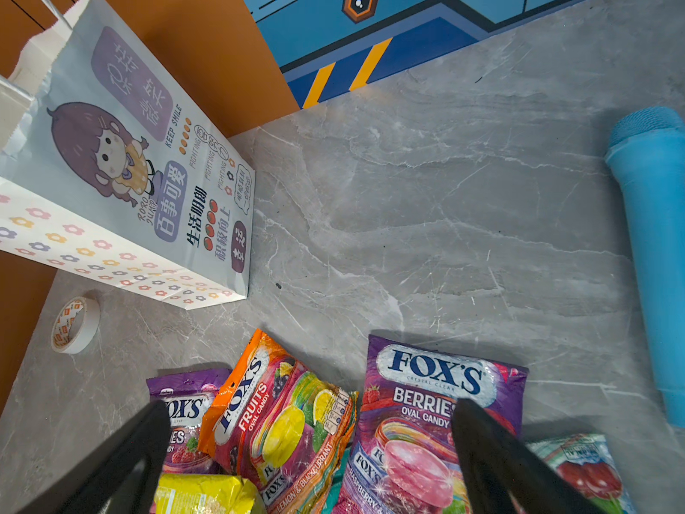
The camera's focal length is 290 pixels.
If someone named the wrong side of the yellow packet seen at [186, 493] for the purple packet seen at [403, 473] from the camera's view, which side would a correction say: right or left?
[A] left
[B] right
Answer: [B] right
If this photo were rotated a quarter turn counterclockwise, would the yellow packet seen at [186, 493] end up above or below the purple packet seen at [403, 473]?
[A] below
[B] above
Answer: [A] below
